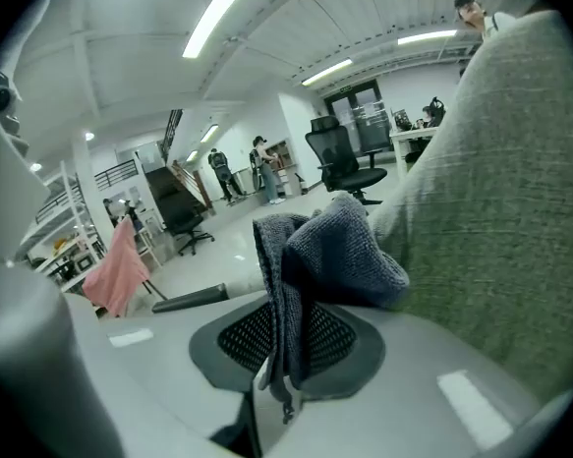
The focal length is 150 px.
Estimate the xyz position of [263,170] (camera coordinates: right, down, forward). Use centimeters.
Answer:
(-46.9, -119.0, 288.1)

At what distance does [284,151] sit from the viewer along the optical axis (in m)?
3.044

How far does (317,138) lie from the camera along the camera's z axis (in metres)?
1.403

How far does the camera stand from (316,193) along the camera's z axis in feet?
9.441

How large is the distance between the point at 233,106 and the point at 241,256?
4110 millimetres

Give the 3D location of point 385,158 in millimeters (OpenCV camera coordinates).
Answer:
(2916, -2034, 3564)

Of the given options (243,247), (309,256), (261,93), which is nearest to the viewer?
(309,256)

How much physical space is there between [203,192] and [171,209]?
90.86 inches

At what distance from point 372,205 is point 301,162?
2.086m

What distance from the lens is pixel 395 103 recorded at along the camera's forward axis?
8.666 ft

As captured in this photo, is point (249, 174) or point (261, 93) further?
point (249, 174)

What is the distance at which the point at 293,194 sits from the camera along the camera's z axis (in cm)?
314.2

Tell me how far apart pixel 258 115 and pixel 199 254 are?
10.700 ft

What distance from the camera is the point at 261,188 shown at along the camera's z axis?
3.180 m

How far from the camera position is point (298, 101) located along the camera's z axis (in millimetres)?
2889

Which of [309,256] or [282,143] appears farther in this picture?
[282,143]

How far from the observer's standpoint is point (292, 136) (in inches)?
110.63
